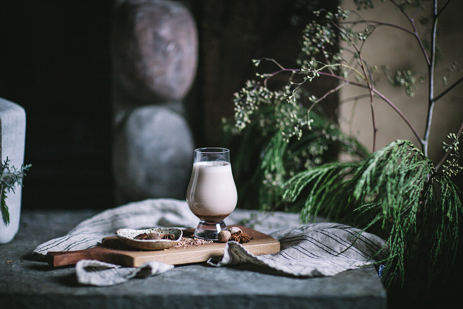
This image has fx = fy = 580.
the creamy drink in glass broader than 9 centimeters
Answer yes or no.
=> no
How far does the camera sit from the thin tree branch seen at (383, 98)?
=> Depth: 80.6 centimeters.
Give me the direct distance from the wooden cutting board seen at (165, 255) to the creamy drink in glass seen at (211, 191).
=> 10.2 centimeters or so.
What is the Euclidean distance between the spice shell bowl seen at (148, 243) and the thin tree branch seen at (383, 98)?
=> About 37.8 centimeters apart.
